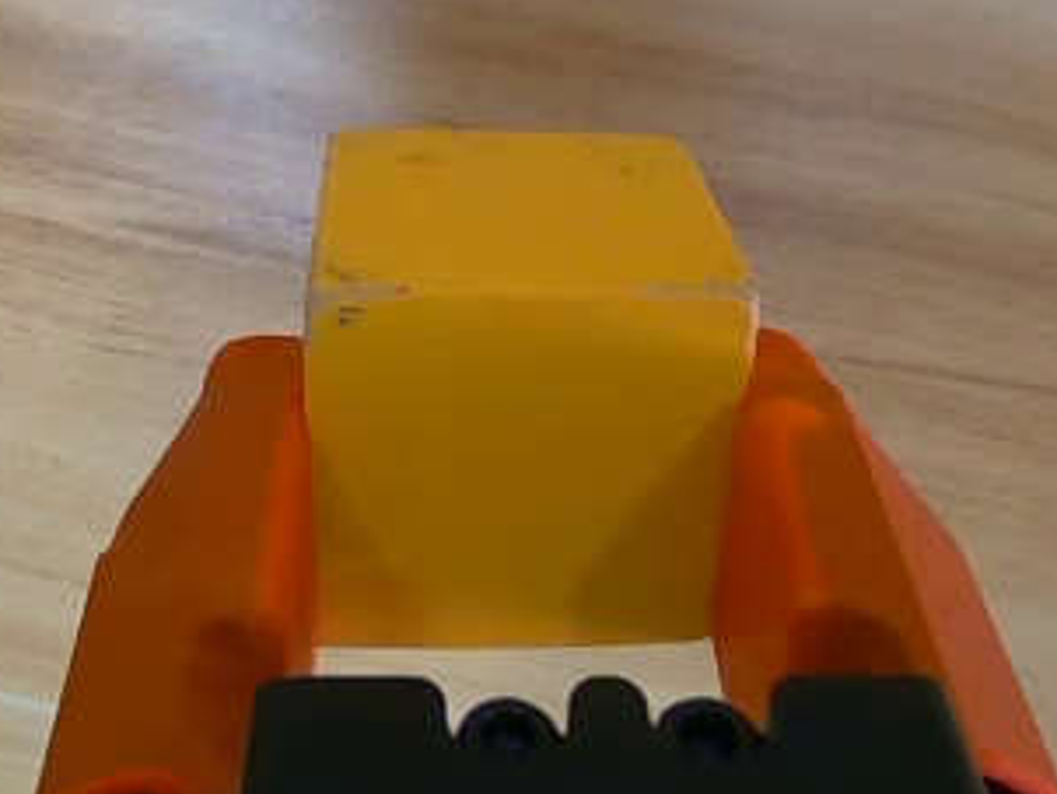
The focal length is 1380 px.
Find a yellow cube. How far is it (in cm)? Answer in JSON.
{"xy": [533, 299], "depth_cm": 11.9}
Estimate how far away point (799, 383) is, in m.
0.127
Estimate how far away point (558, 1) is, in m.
0.192
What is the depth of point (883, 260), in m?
0.206
